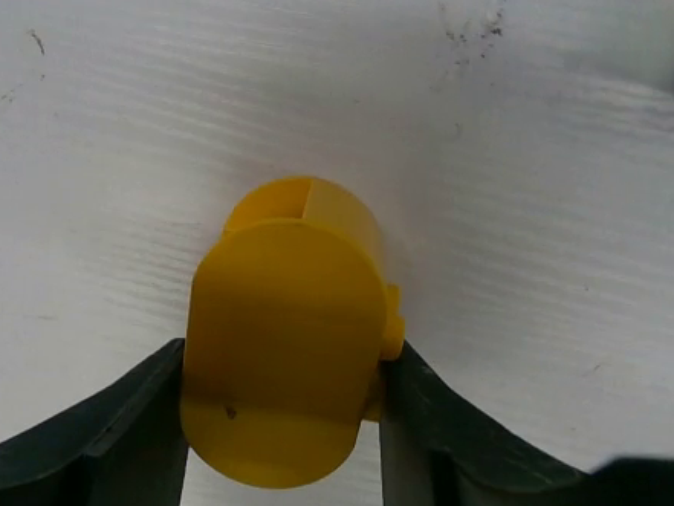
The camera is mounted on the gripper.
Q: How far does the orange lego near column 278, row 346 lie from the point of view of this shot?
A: I'd say 11.5 cm.
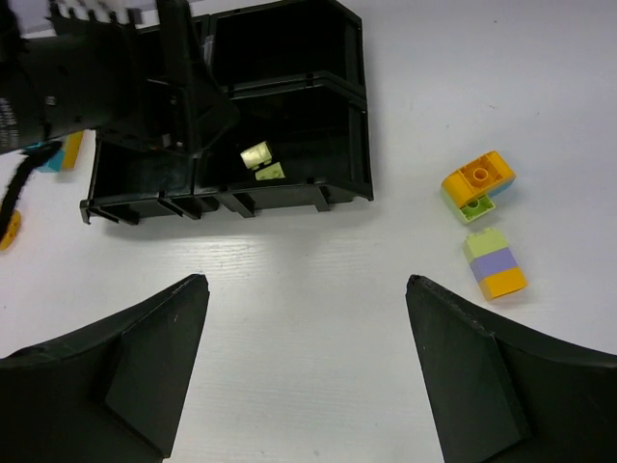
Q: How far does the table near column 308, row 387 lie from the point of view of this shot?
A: I'd say 37.8 cm.
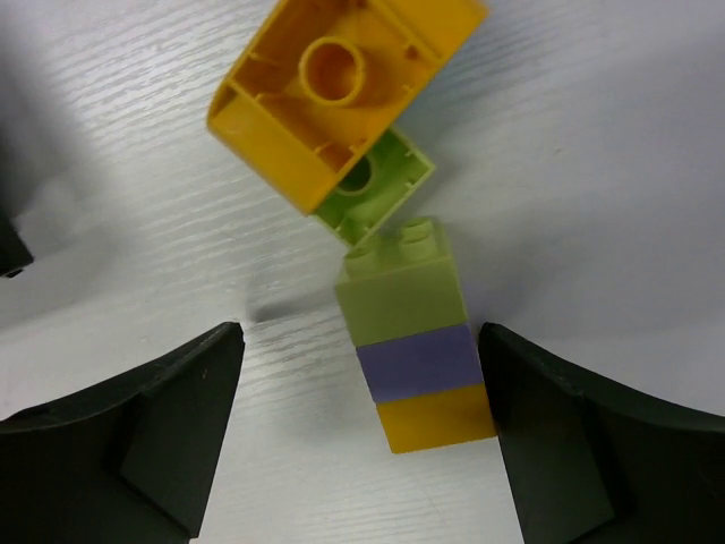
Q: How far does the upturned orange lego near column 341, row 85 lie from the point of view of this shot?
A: I'd say 9.3 cm.
